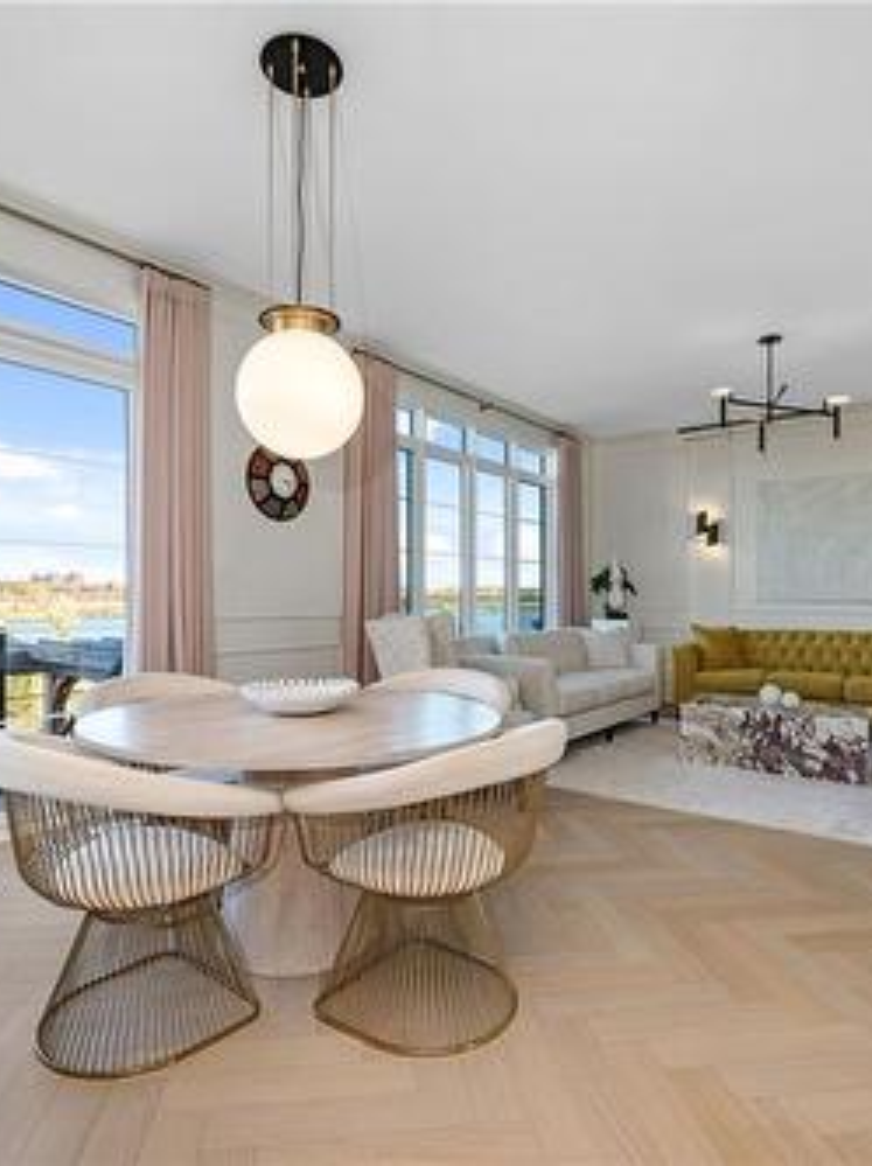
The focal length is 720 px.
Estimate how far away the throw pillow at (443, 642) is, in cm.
475.0
